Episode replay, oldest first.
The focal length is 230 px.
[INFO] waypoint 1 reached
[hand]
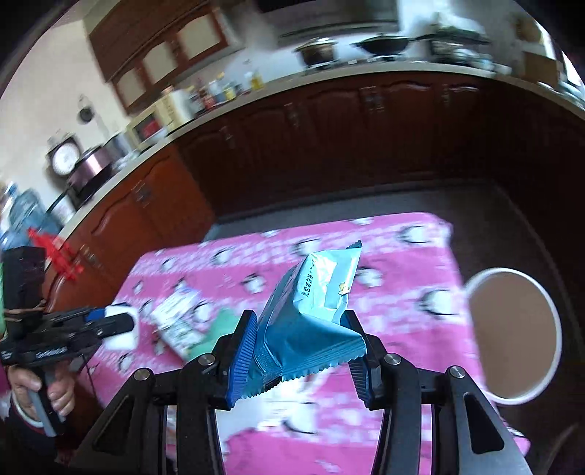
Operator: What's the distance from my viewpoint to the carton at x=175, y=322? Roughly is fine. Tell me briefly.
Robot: The carton at x=175, y=322 sits 330 millimeters from the camera.
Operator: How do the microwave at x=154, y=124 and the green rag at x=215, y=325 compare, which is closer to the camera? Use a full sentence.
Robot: Of the green rag at x=215, y=325 and the microwave at x=154, y=124, the one nearer the lens is the green rag.
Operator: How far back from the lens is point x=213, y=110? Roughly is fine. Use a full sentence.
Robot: Seen from the camera, point x=213, y=110 lies at a depth of 1032 millimeters.
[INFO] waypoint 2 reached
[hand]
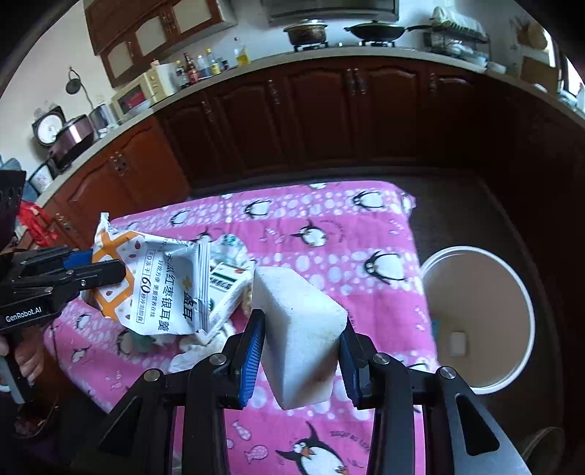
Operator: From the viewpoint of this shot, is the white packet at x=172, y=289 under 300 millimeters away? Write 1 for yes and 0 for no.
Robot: 1
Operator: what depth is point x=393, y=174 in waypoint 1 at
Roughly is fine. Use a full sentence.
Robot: Along the camera's viewing axis, point x=393, y=174 in waypoint 1 is 1179 millimeters out.
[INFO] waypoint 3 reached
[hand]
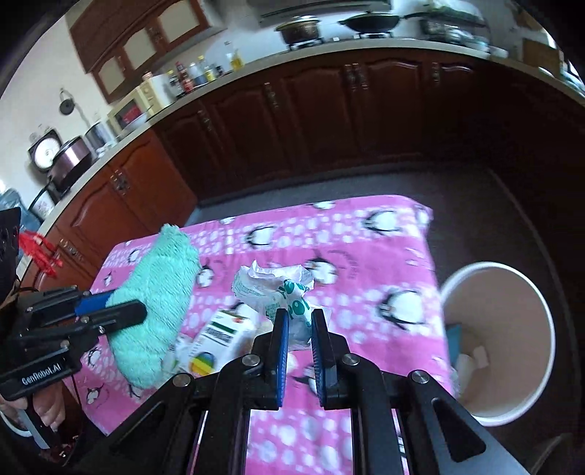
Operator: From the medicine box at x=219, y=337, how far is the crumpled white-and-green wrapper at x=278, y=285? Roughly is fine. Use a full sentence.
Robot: The 3D distance between the medicine box at x=219, y=337 and the crumpled white-and-green wrapper at x=278, y=285 comes to 149 millimeters.
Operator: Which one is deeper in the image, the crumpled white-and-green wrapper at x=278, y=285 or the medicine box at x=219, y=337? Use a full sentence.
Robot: Between the medicine box at x=219, y=337 and the crumpled white-and-green wrapper at x=278, y=285, the greater distance from the camera belongs to the medicine box.
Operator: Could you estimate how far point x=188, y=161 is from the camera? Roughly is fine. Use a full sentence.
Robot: In this image, the depth of point x=188, y=161 is roughly 1231 millimeters.
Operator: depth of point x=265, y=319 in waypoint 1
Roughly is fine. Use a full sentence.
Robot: The picture puts point x=265, y=319 in waypoint 1 at a depth of 115 millimeters.
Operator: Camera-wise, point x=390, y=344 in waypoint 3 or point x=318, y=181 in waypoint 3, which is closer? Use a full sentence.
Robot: Looking at point x=390, y=344 in waypoint 3 and point x=318, y=181 in waypoint 3, the camera sits closer to point x=390, y=344 in waypoint 3.
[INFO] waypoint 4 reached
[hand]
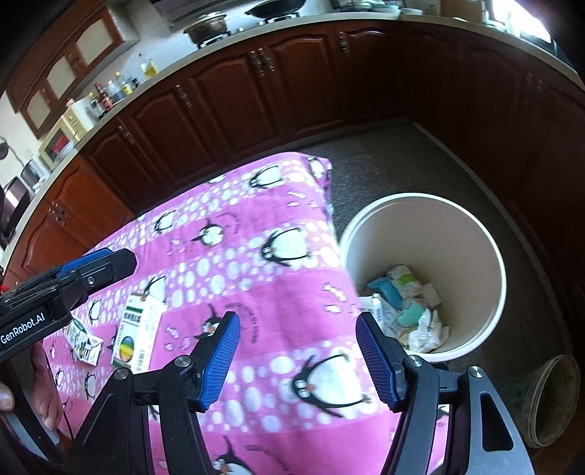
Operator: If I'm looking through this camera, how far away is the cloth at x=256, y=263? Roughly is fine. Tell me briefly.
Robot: The cloth at x=256, y=263 is at a depth of 241 millimeters.
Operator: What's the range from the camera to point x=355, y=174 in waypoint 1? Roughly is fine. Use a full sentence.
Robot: Judging by eye, point x=355, y=174 in waypoint 1 is 1222 millimeters from the camera.
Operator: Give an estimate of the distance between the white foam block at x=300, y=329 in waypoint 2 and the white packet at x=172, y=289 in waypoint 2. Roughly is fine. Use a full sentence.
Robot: The distance separating the white foam block at x=300, y=329 in waypoint 2 and the white packet at x=172, y=289 in waypoint 2 is roughly 125 millimeters.
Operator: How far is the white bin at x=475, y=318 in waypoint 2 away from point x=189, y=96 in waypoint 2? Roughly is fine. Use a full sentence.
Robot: From the white bin at x=475, y=318 in waypoint 2 to point x=189, y=96 in waypoint 2 it is 1571 millimeters.
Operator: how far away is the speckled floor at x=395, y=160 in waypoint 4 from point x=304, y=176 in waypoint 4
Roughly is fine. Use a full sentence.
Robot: Point x=304, y=176 in waypoint 4 and the speckled floor at x=395, y=160 in waypoint 4 are 963 millimeters apart.
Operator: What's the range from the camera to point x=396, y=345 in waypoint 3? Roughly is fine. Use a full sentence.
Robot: In camera coordinates, point x=396, y=345 in waypoint 3 has a depth of 199 millimeters.
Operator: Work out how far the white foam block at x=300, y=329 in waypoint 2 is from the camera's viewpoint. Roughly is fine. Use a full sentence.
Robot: Measured from the camera, the white foam block at x=300, y=329 in waypoint 2 is 88 millimeters away.
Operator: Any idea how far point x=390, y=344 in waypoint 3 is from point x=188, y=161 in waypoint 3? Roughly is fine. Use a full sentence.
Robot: The Euclidean distance from point x=390, y=344 in waypoint 3 to point x=188, y=161 in waypoint 3 measures 1469 millimeters.
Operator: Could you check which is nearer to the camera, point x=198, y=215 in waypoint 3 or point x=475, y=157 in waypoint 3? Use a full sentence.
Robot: Checking point x=198, y=215 in waypoint 3 against point x=475, y=157 in waypoint 3, the one with less depth is point x=475, y=157 in waypoint 3.
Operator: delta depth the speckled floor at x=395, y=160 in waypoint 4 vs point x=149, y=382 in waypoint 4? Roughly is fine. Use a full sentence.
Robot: The extra depth of the speckled floor at x=395, y=160 in waypoint 4 over point x=149, y=382 in waypoint 4 is 964 millimeters.
